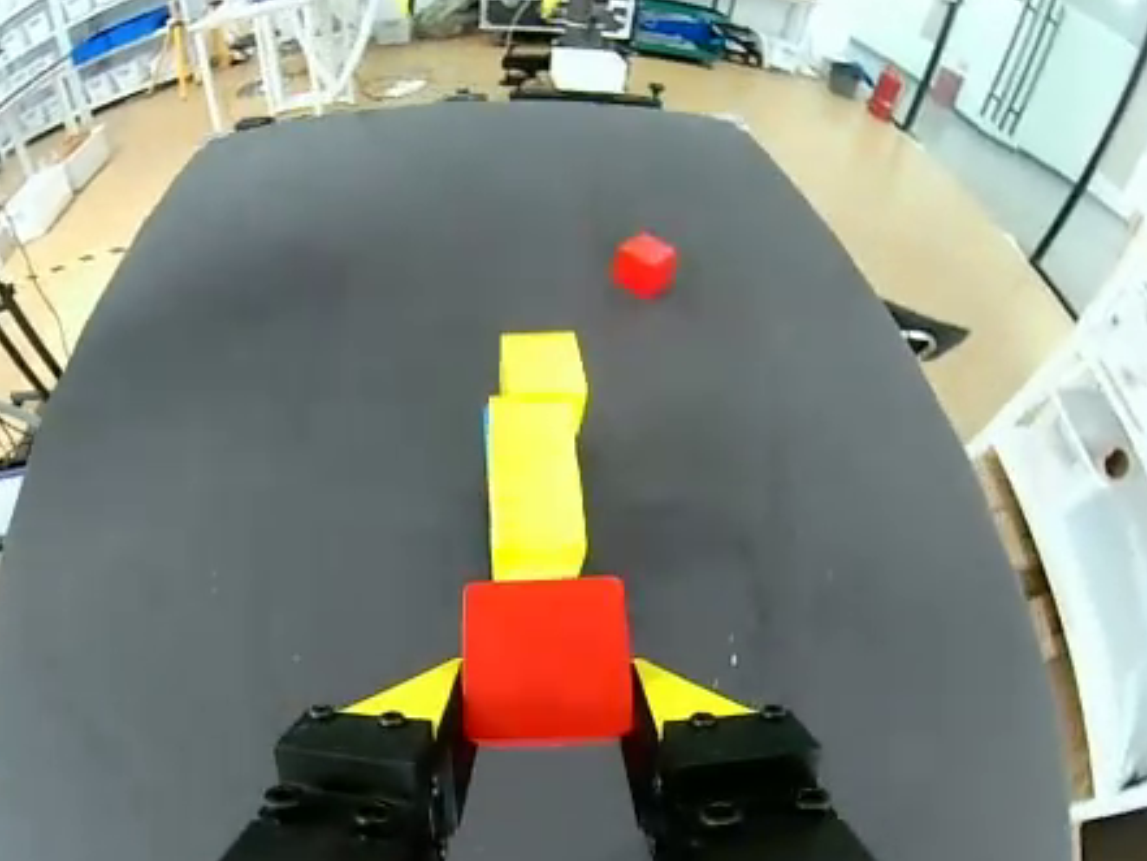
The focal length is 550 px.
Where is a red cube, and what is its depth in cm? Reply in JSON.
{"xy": [547, 654], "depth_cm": 10.3}
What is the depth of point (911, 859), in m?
0.184
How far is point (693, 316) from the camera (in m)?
0.358
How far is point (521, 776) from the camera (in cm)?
20.5
